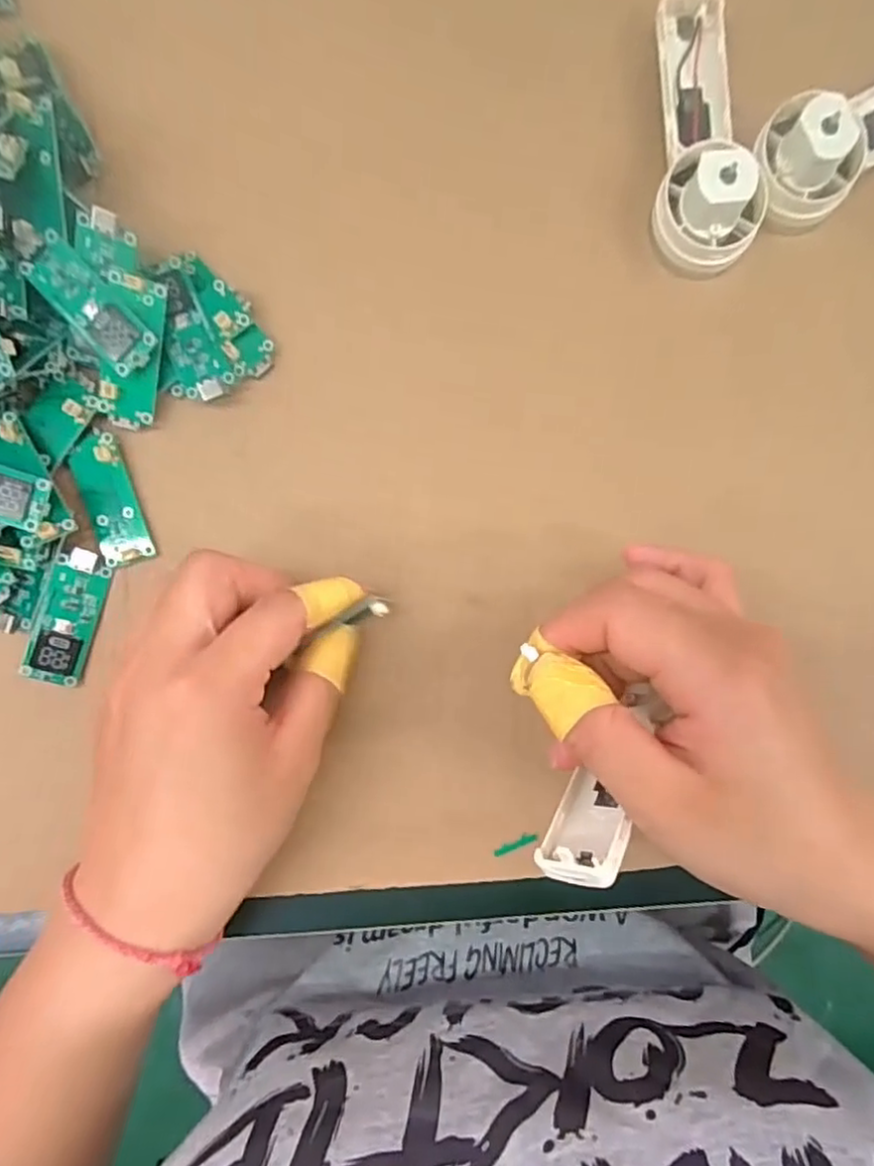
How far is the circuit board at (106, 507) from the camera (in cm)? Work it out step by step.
Opposite edges: (87, 434), (134, 563)
Physical size ≈ 5.2 cm
Size in the image = √((134 - 87)² + (563 - 434)²) = 137 px
Focal length ≈ 650 px
Depth = focal length × physical size / size in the image = 650 × 5.2 / 137 = 24.7 cm
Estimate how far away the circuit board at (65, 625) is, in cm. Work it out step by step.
Opposite edges: (86, 550), (48, 684)
Physical size ≈ 5.3 cm
Size in the image = √((86 - 48)² + (684 - 550)²) = 139 px
Depth = focal length × physical size / size in the image = 650 × 5.3 / 139 = 24.8 cm
